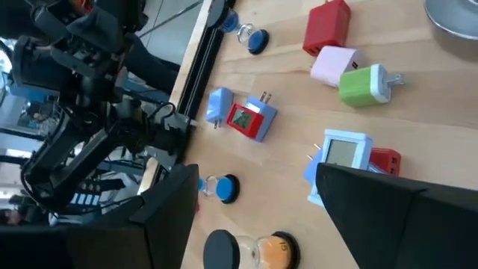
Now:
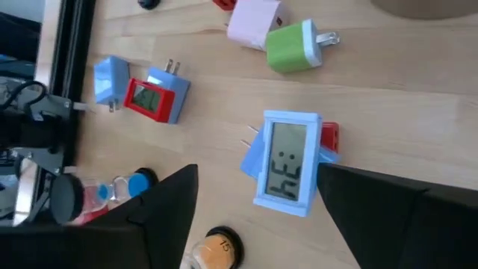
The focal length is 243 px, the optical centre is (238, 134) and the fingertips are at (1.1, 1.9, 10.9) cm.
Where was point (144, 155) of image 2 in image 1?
[232, 164]
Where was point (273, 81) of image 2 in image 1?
[345, 113]
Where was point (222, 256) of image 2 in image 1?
[280, 254]
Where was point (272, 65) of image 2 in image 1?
[343, 99]
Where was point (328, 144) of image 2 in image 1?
[381, 165]
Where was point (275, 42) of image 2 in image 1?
[347, 81]
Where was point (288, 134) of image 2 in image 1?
[342, 150]
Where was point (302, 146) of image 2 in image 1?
[351, 159]
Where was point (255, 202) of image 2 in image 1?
[309, 199]
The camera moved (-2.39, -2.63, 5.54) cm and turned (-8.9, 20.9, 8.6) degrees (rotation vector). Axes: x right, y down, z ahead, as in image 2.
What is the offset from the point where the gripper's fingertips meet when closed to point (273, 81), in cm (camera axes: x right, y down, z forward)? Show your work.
In image 1: (345, 113)
Lens distortion: small
Without the rotation = (345, 113) rotated by (8.9, -20.9, -8.6) degrees = (245, 69)
Parallax in x = 245 - 273 = -28 px
Pixels from centre = 245 - 238 = 7 px
Depth = (focal length * move right - pixels from centre * move ahead) / parallax = (243 * (-2.39) - 7 * 5.54) / (-28) = (-580.77 - 38.78) / (-28) = -619.55 / (-28) = 22.1 cm
Right of the camera = (x - centre x) * depth / focal length = (273 - 238) * 22.1 / 243 = 3.2 cm
Down from the camera = (y - centre y) * depth / focal length = (81 - 134) * 22.1 / 243 = -4.8 cm
Offset = (right, down, depth) - fingertips = (3.2, -4.8, 22.1) - (1.1, 1.9, 10.9) = (2.1, -6.7, 11.2) cm
Between the fingers? no
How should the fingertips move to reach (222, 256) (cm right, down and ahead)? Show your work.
In image 1: (280, 254)
Lens distortion: small
Without the rotation = (280, 254) rotated by (8.9, -20.9, -8.6) degrees = (204, 209)
Parallax in y = 209 - 256 = -47 px
Pixels from centre = 209 - 134 = 75 px
Depth = (focal length * move down - pixels from centre * move ahead) / parallax = (243 * (-2.63) - 75 * 5.54) / (-47) = (-639.09 - 415.5) / (-47) = -1054.59 / (-47) = 22.4 cm
Right of the camera: about -1.4 cm
Down from the camera: about 11.4 cm
Offset = (right, down, depth) - fingertips = (-1.4, 11.4, 22.4) - (1.1, 1.9, 10.9) = (-2.5, 9.5, 11.5) cm
Between the fingers? no
